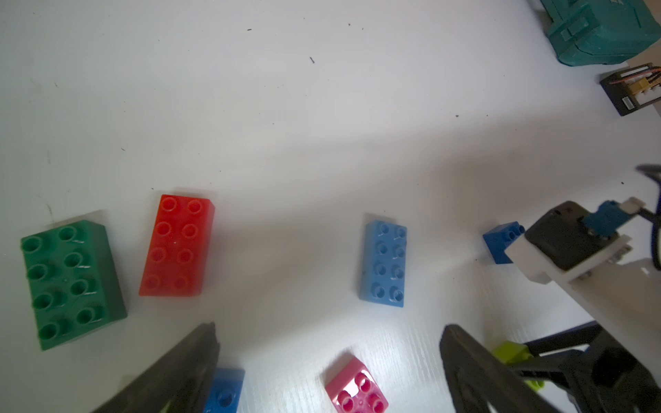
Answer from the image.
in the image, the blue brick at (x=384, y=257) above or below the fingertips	above
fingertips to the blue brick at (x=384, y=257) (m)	0.108
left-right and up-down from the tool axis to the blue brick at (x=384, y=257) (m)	right: 0.046, down: 0.036
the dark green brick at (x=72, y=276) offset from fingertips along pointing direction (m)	0.045
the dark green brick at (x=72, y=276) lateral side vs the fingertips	left
